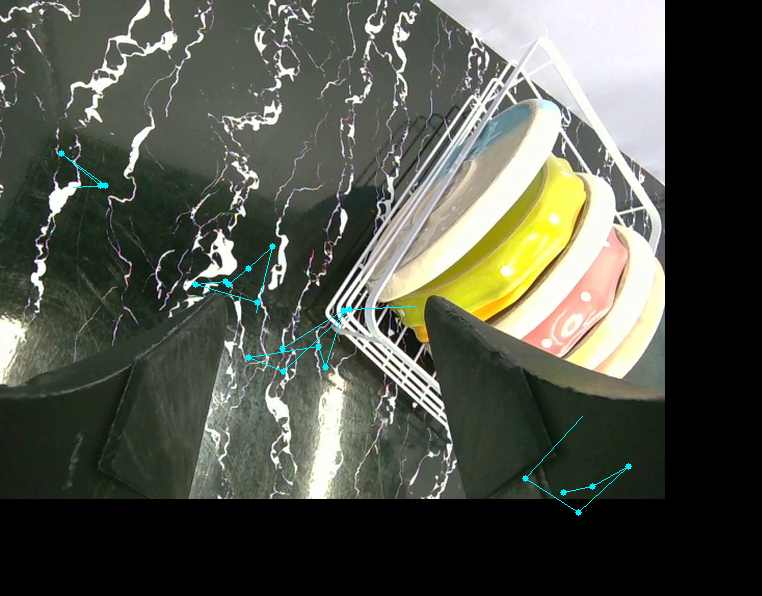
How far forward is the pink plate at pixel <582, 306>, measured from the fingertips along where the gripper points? Estimated 79 mm.
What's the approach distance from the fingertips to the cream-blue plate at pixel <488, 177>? About 127 mm along the axis.
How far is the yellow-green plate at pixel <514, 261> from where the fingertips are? Distance is 172 mm.
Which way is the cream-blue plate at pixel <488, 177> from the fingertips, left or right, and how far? 102 mm to the right or so.
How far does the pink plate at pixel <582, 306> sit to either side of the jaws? 181 mm to the right, approximately.
